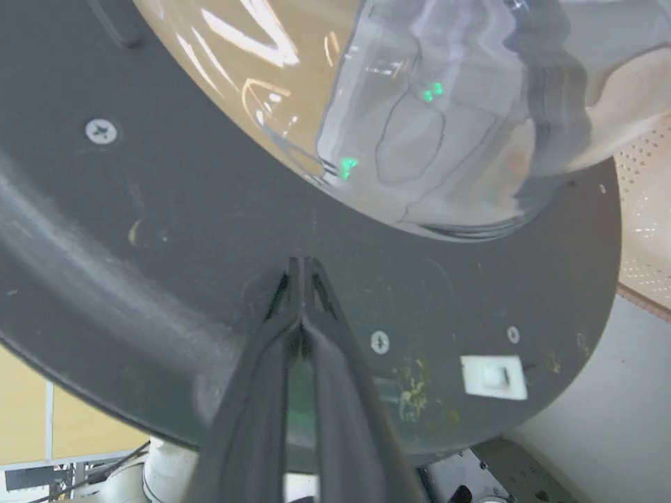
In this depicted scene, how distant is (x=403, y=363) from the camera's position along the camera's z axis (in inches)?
5.06

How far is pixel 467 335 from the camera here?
0.482 ft

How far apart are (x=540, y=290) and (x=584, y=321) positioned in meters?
0.04

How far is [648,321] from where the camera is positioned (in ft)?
1.57

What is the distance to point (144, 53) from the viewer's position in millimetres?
103

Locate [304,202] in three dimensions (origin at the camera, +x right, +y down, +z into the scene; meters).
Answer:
(-0.011, -0.018, 0.123)

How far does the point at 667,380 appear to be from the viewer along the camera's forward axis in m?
0.45

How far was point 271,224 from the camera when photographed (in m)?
0.11

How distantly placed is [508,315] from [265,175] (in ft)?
0.40

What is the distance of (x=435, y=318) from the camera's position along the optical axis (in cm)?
14.0

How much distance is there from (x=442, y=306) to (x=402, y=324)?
23 millimetres

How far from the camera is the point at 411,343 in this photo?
131 mm

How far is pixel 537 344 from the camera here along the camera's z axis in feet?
0.55

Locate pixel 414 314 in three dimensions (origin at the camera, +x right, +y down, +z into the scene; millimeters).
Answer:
(29, 24, 134)

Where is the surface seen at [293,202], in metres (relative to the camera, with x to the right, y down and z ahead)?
(-0.015, -0.017, 0.120)

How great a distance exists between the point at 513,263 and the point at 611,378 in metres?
0.47
